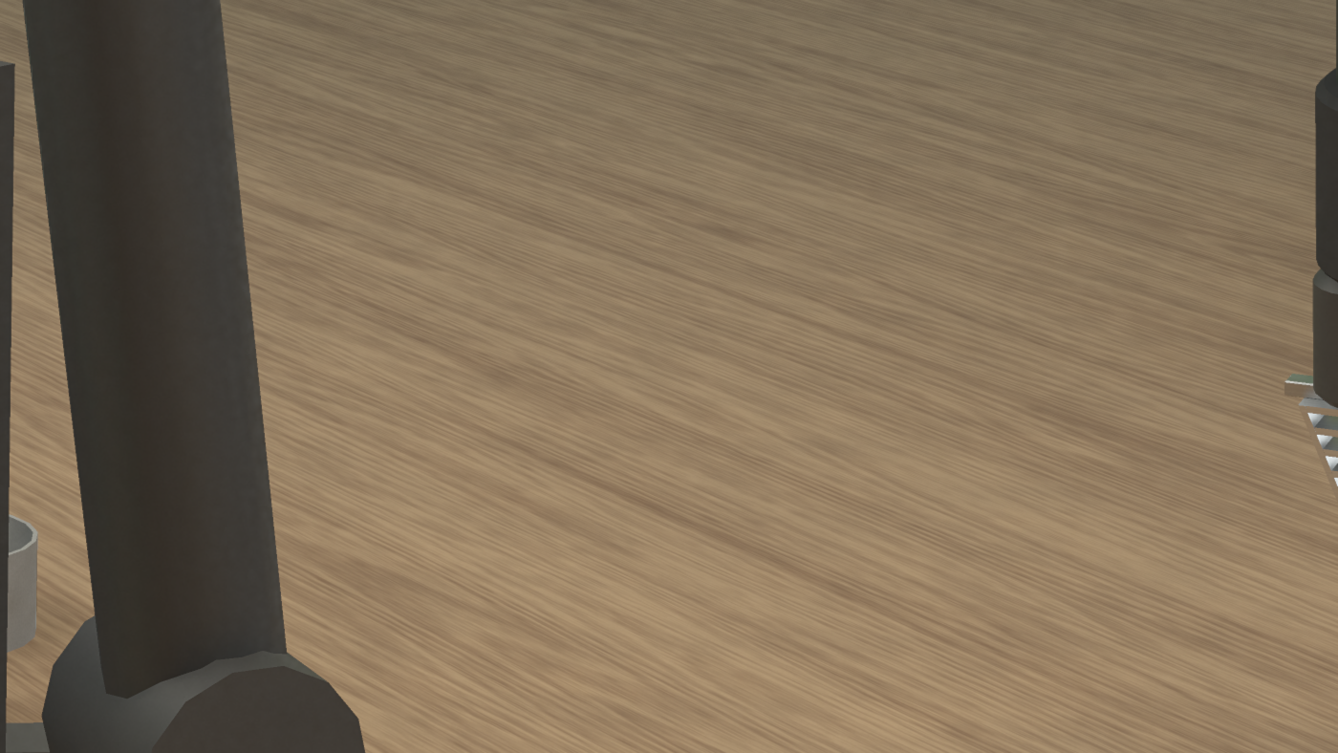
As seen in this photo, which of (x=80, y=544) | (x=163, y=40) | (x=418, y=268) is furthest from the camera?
(x=418, y=268)

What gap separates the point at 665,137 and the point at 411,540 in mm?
1016

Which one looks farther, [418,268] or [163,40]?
[418,268]

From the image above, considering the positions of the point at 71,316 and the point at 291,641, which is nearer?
the point at 71,316

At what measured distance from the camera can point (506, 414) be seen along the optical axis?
2193 millimetres

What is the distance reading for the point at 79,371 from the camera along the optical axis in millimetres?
1224

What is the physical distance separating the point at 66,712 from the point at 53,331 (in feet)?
3.45

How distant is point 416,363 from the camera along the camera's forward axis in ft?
7.50

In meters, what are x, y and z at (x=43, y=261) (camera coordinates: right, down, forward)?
(-0.376, -0.069, 2.473)

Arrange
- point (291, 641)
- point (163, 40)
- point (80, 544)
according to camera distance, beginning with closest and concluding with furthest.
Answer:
point (163, 40), point (291, 641), point (80, 544)

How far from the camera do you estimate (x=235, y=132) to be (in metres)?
2.88

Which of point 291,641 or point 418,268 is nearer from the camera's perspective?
point 291,641

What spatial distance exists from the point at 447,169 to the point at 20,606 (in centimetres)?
105.2

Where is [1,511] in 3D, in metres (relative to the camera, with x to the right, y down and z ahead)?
(-0.240, 0.049, 1.483)

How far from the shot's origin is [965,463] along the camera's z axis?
2.15m

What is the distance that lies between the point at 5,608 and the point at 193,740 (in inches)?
11.04

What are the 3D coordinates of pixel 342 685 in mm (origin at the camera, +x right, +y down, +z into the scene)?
(-139, 132, 1755)

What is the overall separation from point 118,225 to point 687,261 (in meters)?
1.38

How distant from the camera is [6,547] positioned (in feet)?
4.88

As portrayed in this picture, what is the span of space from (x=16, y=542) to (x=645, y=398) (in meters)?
0.51

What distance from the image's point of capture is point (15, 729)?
5.357 ft

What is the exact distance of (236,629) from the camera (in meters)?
1.25

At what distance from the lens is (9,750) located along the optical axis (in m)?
1.61
